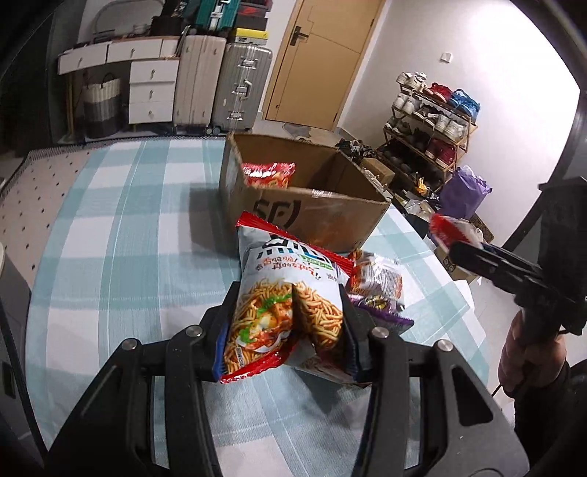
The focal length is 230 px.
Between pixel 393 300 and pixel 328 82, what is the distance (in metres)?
2.47

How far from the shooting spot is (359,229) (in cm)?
30.4

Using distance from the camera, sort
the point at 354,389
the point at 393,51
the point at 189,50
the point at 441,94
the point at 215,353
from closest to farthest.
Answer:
the point at 215,353, the point at 354,389, the point at 189,50, the point at 441,94, the point at 393,51

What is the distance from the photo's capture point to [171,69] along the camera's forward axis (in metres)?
1.08

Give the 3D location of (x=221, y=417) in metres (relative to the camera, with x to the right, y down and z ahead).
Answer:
(-0.059, 0.165, 0.142)

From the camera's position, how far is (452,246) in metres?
0.14

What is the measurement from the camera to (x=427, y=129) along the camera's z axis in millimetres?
1397

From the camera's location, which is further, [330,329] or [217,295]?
[217,295]

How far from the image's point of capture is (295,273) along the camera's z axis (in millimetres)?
96

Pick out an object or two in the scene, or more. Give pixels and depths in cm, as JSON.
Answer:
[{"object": "noodle-snack bag", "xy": [289, 289], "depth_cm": 9.0}]

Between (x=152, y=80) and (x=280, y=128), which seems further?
(x=280, y=128)

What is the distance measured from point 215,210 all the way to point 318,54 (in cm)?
227.9

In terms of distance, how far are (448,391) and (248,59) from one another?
1.74 meters

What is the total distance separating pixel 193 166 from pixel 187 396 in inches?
16.68

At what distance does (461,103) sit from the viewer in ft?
3.28

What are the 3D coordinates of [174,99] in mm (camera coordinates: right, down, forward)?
(-806, -927, 1264)

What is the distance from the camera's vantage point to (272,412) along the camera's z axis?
0.16m

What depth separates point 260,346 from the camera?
0.255 feet
